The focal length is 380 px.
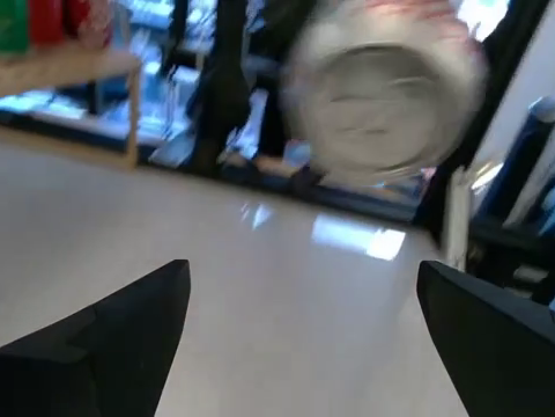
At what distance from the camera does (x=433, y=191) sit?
1.912 feet

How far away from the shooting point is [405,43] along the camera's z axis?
0.25 m

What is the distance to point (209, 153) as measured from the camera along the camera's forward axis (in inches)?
22.81

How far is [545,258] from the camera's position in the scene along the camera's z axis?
607mm

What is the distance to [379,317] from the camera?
15.51 inches

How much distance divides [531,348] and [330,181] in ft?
1.97

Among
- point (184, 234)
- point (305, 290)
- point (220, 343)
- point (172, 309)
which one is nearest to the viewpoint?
point (172, 309)

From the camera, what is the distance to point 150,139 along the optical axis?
63.3cm

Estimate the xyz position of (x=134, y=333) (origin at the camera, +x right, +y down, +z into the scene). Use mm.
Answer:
(-28, 25, 72)

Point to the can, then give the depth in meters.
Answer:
(384, 94), 0.274 meters

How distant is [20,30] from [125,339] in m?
0.34

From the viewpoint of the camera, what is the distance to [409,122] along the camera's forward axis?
0.28 meters

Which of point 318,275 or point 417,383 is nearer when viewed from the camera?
point 417,383

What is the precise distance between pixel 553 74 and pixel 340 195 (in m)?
2.83

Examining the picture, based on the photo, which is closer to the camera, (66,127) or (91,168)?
(91,168)

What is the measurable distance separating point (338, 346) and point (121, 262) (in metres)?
0.23

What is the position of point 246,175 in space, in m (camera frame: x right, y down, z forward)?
(-0.050, -0.053, 0.603)

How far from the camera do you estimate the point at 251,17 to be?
50.9 centimetres
